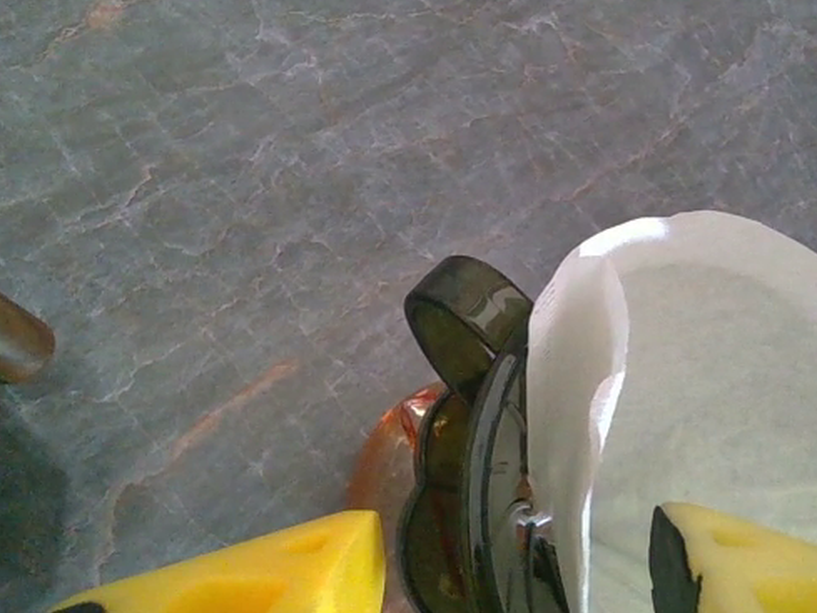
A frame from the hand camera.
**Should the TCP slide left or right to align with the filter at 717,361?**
right

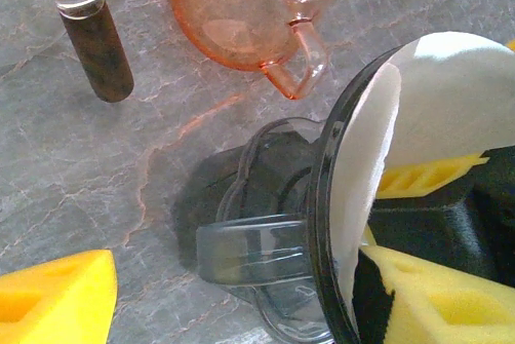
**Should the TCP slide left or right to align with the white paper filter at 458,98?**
right

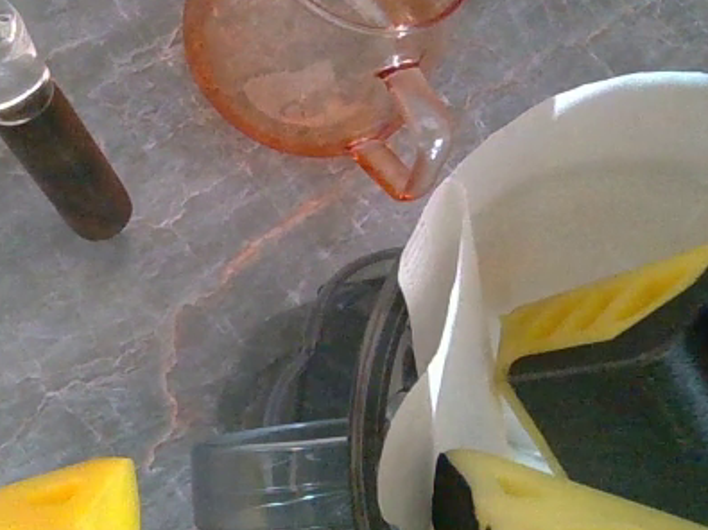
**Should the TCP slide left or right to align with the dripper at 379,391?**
right

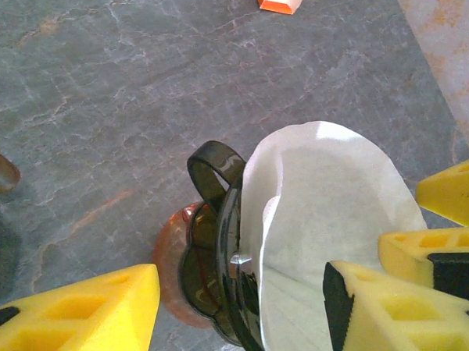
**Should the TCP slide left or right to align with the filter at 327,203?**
right

